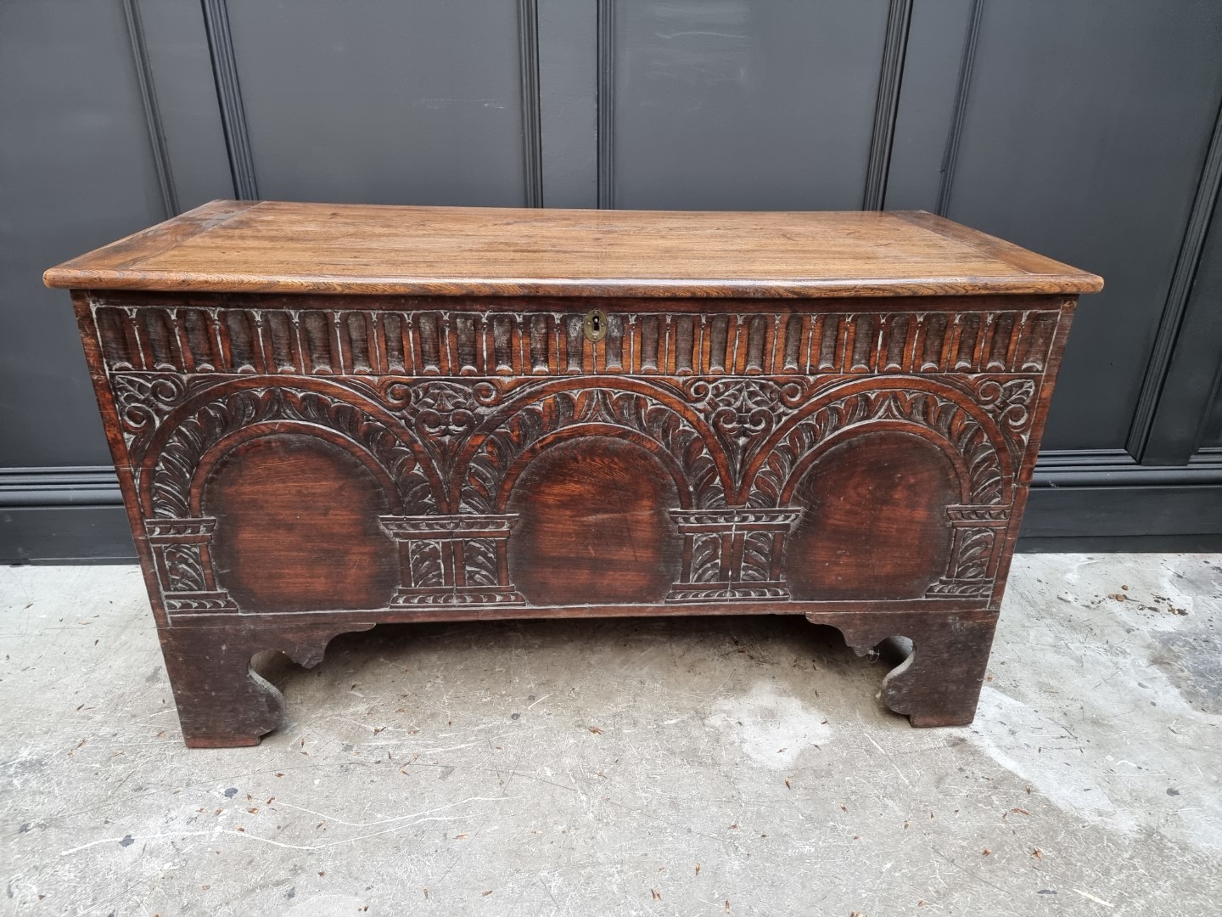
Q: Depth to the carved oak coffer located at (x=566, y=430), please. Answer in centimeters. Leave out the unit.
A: 116.7
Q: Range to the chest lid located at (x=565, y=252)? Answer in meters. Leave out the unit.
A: 1.200
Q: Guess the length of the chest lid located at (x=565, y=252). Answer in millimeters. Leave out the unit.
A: 1242
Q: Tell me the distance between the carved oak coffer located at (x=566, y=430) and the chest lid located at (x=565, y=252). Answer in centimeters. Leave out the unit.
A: 21.9
